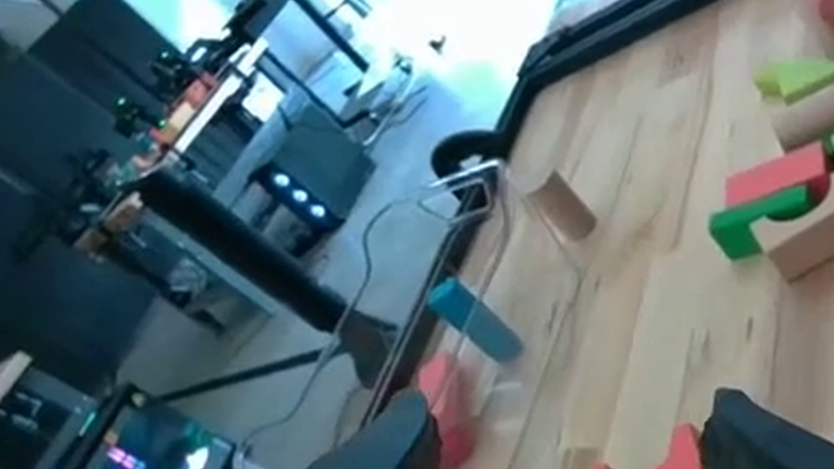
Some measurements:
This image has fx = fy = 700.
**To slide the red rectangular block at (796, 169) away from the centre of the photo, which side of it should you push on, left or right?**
Left

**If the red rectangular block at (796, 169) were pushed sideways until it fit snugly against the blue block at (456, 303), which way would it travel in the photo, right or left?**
Left

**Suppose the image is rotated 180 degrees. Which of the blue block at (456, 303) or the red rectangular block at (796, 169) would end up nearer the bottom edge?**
The red rectangular block

